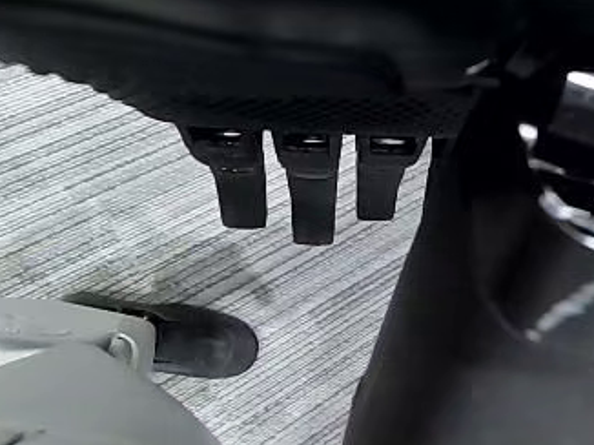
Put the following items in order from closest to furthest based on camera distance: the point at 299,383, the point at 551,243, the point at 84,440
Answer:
1. the point at 551,243
2. the point at 84,440
3. the point at 299,383

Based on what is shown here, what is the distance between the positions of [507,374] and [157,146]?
601mm

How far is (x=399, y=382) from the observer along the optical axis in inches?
2.95

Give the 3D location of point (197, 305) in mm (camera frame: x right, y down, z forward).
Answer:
(-106, 92, 633)

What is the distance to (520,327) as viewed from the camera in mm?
60

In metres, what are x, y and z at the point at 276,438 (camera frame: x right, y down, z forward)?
(-0.022, 0.253, 0.656)

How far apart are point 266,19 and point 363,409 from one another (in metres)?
0.058

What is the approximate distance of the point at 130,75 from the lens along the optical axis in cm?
7.4

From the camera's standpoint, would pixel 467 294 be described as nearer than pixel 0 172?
Yes

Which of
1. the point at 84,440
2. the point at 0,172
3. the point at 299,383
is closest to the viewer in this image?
the point at 84,440

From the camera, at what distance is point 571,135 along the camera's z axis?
2.33 inches

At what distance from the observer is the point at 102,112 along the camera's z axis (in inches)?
24.38

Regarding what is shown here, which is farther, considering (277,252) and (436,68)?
(277,252)

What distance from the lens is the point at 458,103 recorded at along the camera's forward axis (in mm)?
73

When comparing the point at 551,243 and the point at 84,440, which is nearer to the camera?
the point at 551,243

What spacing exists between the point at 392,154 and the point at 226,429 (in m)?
0.570

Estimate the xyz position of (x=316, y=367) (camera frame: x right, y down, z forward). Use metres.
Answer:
(0.025, 0.174, 0.667)

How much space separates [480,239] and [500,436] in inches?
0.99

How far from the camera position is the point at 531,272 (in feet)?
0.188

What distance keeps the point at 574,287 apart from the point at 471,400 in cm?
2.0

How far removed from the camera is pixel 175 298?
0.632 m

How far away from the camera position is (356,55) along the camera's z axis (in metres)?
0.061

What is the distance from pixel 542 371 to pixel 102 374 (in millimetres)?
142
